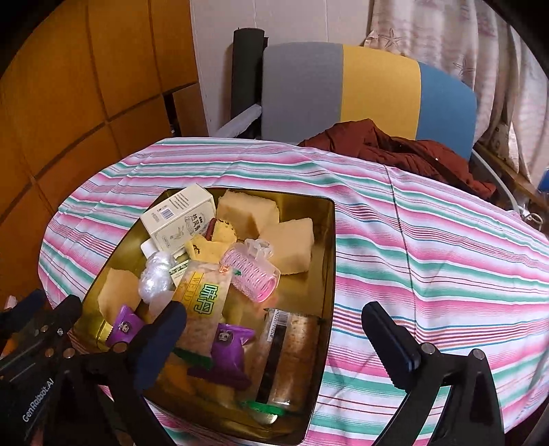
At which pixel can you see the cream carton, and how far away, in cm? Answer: column 178, row 220, 23.8 cm
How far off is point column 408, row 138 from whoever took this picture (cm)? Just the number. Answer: 75.0
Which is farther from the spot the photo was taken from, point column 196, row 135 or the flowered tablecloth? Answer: not in the image
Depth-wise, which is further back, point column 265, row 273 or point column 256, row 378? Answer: point column 265, row 273
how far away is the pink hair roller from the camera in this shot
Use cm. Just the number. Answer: 20.7
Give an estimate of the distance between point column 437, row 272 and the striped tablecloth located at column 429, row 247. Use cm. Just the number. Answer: 4.7
